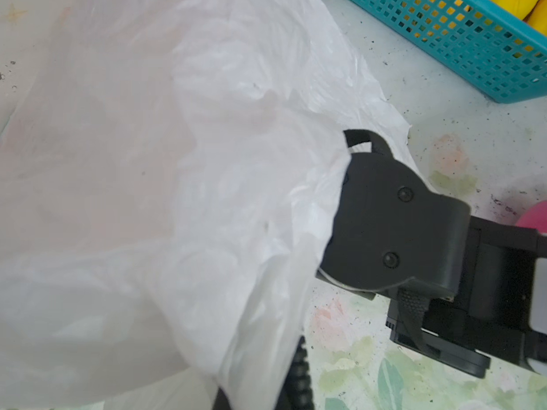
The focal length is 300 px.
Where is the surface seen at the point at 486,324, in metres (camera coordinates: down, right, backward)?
(0.057, 0.110, -0.170)

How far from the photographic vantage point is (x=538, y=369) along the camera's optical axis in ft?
0.519

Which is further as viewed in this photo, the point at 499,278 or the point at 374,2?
the point at 374,2

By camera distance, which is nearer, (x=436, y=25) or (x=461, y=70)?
(x=436, y=25)

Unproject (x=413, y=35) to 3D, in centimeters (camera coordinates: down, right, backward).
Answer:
(-19.0, 16.5, -35.7)

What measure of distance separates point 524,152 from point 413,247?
34.7 cm

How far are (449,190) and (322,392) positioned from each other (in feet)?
0.786

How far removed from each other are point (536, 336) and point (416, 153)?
0.750 ft

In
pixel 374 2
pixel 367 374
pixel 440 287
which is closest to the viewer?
pixel 440 287

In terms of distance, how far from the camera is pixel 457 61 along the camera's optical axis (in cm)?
35.4

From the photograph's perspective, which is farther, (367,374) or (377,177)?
(367,374)

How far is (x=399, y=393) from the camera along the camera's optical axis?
1.026 feet

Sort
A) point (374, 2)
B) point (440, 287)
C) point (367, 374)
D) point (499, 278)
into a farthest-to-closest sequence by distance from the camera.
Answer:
point (374, 2)
point (367, 374)
point (499, 278)
point (440, 287)

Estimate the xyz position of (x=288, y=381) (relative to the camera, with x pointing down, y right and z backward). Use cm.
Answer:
(4.0, 0.3, -7.7)

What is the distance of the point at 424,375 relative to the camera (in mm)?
318

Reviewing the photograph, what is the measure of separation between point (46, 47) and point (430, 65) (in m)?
0.465

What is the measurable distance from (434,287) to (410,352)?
0.236m

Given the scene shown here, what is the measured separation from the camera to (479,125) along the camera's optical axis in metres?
0.367

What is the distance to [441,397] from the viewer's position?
0.317 metres

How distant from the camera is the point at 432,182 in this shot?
1.145ft

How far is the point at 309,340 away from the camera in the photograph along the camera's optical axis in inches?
12.19

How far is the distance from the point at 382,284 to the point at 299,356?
5.5cm

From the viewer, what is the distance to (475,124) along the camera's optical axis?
367 mm
